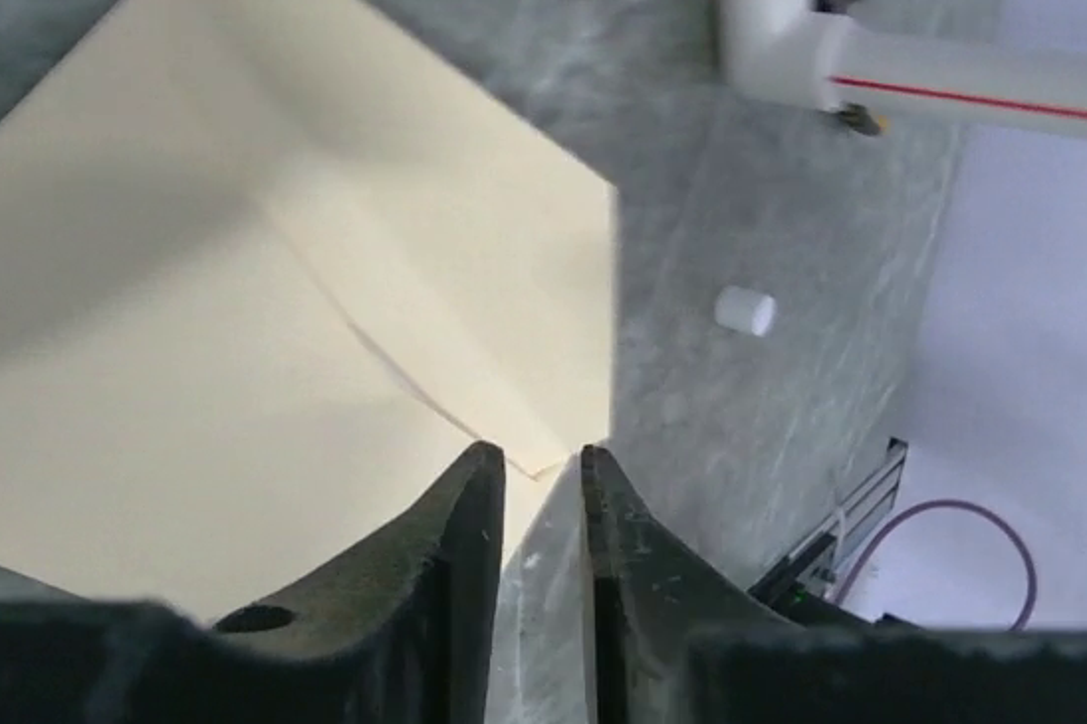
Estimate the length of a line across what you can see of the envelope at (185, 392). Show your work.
Real size ≈ 15.3 cm
Endpoints: (38, 577), (448, 67)
Size in the image = √((448 - 38)² + (577 - 67)²) = 654 px
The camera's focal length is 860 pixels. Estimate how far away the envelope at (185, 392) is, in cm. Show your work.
Distance = focal length · real size / size in the image = 860 · 15.3 / 654 = 20.1 cm
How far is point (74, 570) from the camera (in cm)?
18.5
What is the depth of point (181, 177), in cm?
17.9
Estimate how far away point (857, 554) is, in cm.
79.0
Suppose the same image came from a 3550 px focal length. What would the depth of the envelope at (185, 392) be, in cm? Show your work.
Distance = focal length · real size / size in the image = 3550 · 15.3 / 654 = 83.1 cm
